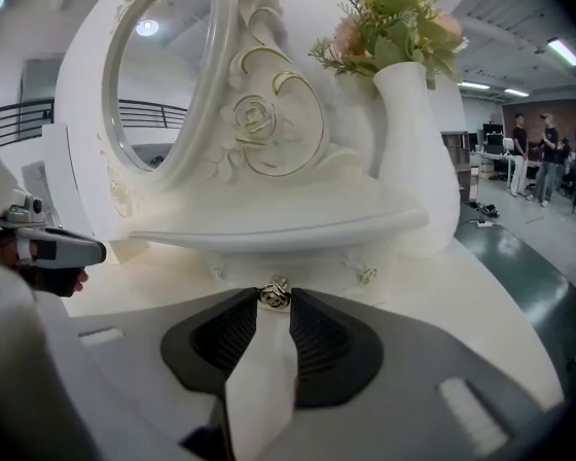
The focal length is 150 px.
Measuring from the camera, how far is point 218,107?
0.532 ft

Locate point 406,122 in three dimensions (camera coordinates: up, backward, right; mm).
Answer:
(97, -108, 115)

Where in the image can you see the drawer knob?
(277, 291)

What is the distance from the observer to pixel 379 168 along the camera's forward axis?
171mm

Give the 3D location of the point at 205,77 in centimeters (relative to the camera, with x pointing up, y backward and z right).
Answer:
(20.9, -13.6, -11.0)

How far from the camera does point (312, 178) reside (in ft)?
0.599

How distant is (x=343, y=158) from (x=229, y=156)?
0.152 m

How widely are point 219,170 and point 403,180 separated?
0.772 ft

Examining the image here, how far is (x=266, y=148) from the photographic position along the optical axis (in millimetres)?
174

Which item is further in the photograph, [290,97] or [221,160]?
[221,160]

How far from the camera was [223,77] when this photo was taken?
13.9 centimetres

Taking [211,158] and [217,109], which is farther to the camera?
[211,158]

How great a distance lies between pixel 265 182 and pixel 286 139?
6.2 cm

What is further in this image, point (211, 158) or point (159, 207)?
point (159, 207)

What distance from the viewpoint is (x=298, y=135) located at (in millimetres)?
161

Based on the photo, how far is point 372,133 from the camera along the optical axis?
0.156 meters

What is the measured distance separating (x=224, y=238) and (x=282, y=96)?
0.570 feet

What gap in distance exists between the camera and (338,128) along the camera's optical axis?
0.158 metres
